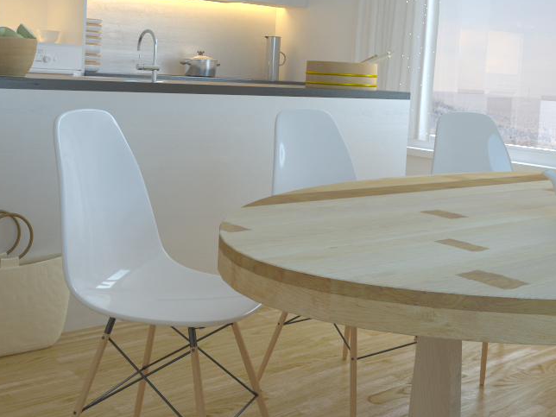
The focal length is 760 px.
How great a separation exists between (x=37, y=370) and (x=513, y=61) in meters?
3.46

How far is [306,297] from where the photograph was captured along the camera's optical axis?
3.78ft

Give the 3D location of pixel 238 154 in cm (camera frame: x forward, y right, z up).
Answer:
(332, -17, 24)

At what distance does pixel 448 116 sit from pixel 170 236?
123 centimetres

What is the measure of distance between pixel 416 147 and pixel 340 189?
11.5 feet

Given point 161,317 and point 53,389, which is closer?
point 161,317

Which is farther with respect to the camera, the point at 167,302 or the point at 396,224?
the point at 167,302

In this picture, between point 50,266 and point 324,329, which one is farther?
point 324,329

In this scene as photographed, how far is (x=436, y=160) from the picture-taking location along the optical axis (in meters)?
2.97

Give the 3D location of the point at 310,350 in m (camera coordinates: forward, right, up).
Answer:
(2.90, 0.12, -0.52)

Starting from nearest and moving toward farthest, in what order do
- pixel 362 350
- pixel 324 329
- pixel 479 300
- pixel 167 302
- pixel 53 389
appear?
pixel 479 300
pixel 167 302
pixel 53 389
pixel 362 350
pixel 324 329

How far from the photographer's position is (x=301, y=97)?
3.49m

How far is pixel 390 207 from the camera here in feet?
5.72

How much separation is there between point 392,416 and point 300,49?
4.19 meters

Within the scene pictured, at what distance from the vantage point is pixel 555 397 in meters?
2.61

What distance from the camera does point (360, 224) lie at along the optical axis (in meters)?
1.53

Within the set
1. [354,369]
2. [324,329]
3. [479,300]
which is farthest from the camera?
[324,329]

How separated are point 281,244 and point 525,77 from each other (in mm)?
3815

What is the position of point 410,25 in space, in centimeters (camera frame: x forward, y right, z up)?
(512, 91, 124)

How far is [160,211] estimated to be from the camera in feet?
10.2

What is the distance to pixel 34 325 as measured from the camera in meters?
2.70

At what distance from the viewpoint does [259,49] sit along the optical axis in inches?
247

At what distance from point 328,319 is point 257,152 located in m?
2.29
